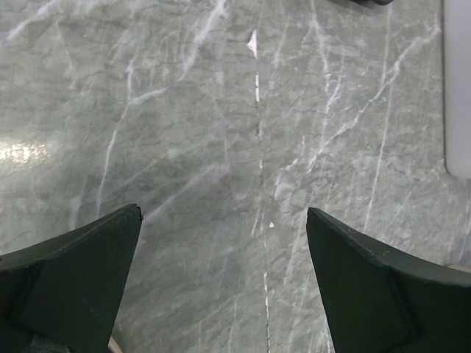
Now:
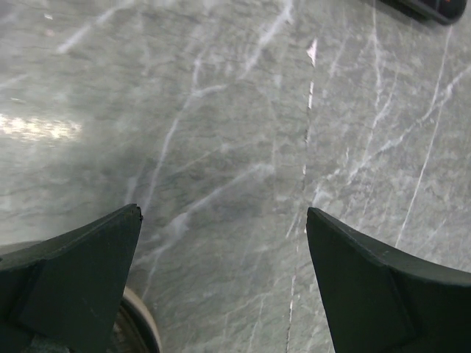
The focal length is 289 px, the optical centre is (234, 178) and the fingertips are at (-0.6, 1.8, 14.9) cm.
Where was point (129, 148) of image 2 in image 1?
[67, 167]
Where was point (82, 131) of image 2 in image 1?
[9, 157]
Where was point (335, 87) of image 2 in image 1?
[281, 77]
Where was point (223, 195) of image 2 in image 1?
[178, 202]
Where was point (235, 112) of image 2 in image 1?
[179, 115]
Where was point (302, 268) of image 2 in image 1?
[272, 263]
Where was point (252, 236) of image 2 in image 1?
[215, 239]
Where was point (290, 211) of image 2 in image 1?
[252, 208]
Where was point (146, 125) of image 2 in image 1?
[82, 141]
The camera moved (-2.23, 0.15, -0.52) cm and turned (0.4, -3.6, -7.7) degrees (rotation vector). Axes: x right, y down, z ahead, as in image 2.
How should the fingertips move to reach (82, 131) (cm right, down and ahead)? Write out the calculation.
Same point in image 1: (9, 157)
Lens distortion: small
Corrected for the turn = (9, 157) rotated by (-0.4, 3.6, 7.7) degrees = (41, 132)
Parallax in x = 41 - 82 = -41 px
Pixels from centre = 41 - 234 = -193 px
Depth = (focal length * move right - pixels from centre * move ahead) / parallax = (289 * (-2.23) - (-193) * (-0.52)) / (-41) = (-644.47 - 100.36) / (-41) = -744.83 / (-41) = 18.2 cm
Right of the camera = (x - centre x) * depth / focal length = (82 - 234) * 18.2 / 289 = -9.6 cm
Down from the camera = (y - centre y) * depth / focal length = (131 - 178) * 18.2 / 289 = -3.0 cm
From the fingertips = (right, down, depth) - fingertips = (-9.6, -3.0, 18.2) - (-0.6, 1.8, 14.9) = (-9.0, -4.8, 3.3) cm
If I closed now, would that point be between the fingertips? no
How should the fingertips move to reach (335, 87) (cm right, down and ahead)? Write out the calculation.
Same point in image 1: (281, 77)
Lens distortion: small
Corrected for the turn = (281, 77) rotated by (-0.4, 3.6, 7.7) degrees = (313, 86)
Parallax in x = 313 - 335 = -22 px
Pixels from centre = 313 - 234 = 79 px
Depth = (focal length * move right - pixels from centre * move ahead) / parallax = (289 * (-2.23) - 79 * (-0.52)) / (-22) = (-644.47 - (-41.08)) / (-22) = -603.39 / (-22) = 27.4 cm
Right of the camera = (x - centre x) * depth / focal length = (335 - 234) * 27.4 / 289 = 9.6 cm
Down from the camera = (y - centre y) * depth / focal length = (87 - 178) * 27.4 / 289 = -8.6 cm
From the fingertips = (right, down, depth) - fingertips = (9.6, -8.6, 27.4) - (-0.6, 1.8, 14.9) = (10.2, -10.4, 12.5) cm
If I closed now, would that point be between the fingertips? no
